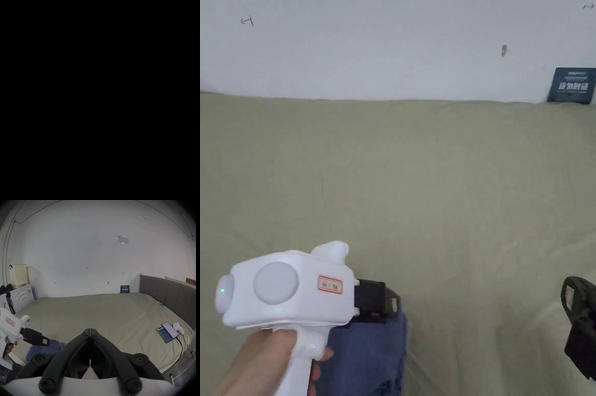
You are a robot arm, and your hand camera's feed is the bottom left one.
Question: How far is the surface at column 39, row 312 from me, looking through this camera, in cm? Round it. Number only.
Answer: 65

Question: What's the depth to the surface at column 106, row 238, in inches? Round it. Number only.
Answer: 38

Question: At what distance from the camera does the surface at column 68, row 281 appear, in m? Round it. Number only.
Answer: 1.20

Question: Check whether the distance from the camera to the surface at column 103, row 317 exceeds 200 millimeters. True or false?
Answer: True.

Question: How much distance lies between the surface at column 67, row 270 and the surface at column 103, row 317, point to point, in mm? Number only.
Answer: 1035

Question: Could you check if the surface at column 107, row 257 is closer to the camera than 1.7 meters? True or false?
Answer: True.

